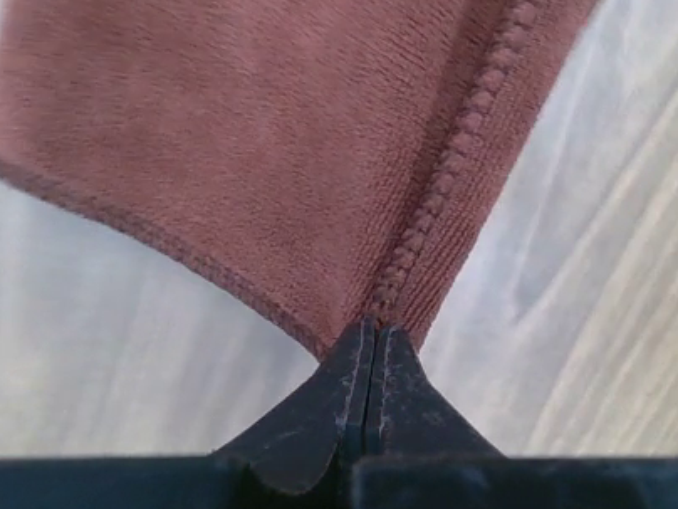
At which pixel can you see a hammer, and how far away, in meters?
I don't see any hammer in this image.
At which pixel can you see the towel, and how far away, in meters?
(299, 71), 0.182 m
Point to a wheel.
The camera can't see the wheel from here.
